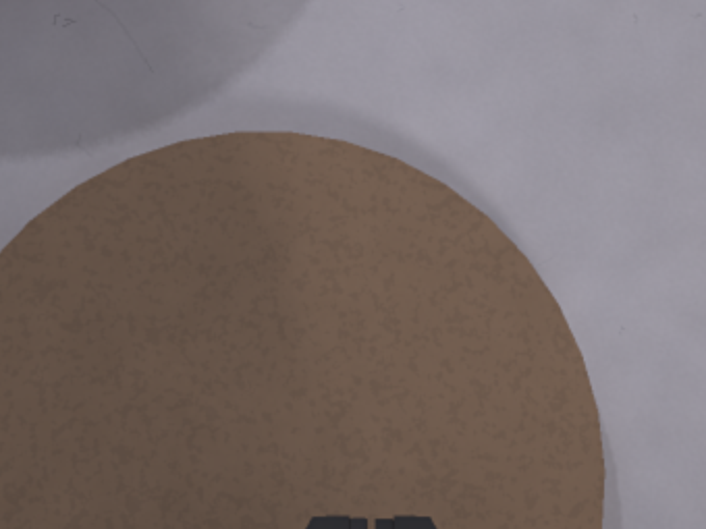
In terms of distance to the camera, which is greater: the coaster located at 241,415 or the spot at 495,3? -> spot at 495,3
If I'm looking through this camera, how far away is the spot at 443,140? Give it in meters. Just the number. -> 0.170
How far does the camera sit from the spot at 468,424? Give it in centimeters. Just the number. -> 15.4
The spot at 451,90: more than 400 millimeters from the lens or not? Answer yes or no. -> No.
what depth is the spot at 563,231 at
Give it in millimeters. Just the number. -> 168
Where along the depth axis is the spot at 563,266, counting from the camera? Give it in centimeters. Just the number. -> 16.6
